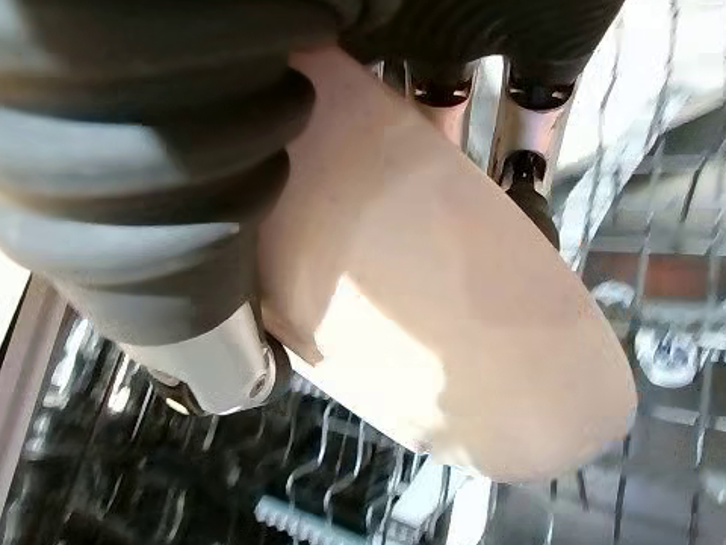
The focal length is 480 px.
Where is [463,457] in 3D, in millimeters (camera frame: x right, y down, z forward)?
(22, 40, 101)

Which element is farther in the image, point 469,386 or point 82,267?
point 469,386

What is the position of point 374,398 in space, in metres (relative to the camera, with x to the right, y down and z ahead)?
(0.002, 0.027, 0.100)

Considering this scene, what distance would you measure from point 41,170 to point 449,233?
6.0 centimetres

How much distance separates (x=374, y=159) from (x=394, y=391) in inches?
1.79

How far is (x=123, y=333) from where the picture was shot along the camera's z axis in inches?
2.99

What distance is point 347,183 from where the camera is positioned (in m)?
0.085

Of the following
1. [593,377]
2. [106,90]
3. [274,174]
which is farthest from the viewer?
[593,377]

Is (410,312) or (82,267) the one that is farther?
(410,312)

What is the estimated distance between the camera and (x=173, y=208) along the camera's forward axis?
59 mm

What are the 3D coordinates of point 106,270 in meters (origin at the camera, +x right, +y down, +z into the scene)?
(-0.033, 0.000, 0.062)

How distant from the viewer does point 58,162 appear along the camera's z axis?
0.168 ft

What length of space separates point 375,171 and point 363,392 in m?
0.046

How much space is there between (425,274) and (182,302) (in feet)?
0.135

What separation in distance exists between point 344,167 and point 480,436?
6.0cm

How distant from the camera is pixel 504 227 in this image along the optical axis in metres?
0.087

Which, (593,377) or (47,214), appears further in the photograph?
(593,377)

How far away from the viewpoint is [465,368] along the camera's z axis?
0.293 ft

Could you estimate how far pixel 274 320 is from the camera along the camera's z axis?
97 mm

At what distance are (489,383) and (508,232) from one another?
0.094ft

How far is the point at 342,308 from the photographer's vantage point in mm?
90

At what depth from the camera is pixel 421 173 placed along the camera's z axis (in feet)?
0.277

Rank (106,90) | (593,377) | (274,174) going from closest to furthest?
(106,90) < (274,174) < (593,377)
